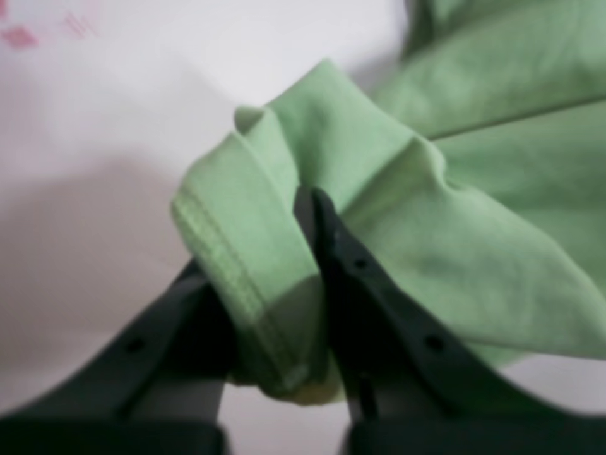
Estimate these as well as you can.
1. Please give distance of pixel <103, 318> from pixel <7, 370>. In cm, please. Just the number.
9.7
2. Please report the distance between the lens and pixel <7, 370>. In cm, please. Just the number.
25.1
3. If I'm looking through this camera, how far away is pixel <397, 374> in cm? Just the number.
6.5
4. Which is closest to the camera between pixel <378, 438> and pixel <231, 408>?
pixel <378, 438>
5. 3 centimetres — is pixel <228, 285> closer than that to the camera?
No.
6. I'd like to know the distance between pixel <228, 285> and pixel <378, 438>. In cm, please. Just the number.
4.9
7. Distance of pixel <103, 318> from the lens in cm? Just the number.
23.9
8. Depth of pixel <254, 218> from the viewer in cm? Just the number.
8.4
